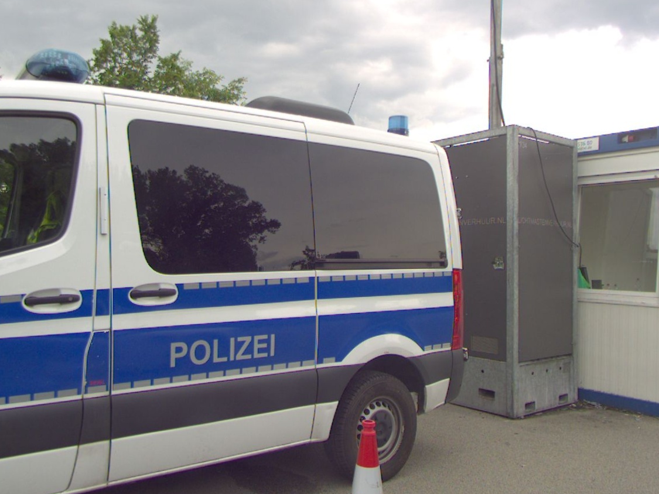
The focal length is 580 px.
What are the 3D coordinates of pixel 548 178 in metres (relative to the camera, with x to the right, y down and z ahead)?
(2.23, -0.68, 6.23)

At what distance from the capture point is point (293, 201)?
11.3 feet

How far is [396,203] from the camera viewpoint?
164 inches

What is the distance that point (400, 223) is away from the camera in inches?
160

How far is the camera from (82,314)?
263 centimetres

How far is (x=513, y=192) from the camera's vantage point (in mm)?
5809

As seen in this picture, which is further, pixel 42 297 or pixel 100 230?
pixel 100 230

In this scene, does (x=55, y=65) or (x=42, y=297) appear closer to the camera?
(x=42, y=297)

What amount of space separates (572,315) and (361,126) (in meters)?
3.90

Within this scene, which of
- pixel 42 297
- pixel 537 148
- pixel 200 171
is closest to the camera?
pixel 42 297

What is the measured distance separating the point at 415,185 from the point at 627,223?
811 centimetres

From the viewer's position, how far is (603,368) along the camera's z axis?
252 inches

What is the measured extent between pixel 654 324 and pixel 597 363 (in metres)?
0.69

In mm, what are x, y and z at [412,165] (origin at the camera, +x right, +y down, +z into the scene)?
(573, -554, 4182)

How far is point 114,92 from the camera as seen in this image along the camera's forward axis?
112 inches

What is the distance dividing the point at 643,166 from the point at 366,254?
3.85 meters

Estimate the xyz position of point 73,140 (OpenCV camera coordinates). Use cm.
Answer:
(-124, -50, 268)

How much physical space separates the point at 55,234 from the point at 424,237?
8.18ft

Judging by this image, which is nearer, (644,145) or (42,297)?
(42,297)

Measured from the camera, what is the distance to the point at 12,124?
10.6 feet

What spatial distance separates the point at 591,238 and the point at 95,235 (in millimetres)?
8783

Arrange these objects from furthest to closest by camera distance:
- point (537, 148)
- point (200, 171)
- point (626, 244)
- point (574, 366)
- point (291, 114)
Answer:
point (626, 244), point (574, 366), point (537, 148), point (200, 171), point (291, 114)

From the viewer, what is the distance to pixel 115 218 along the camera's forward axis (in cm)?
278
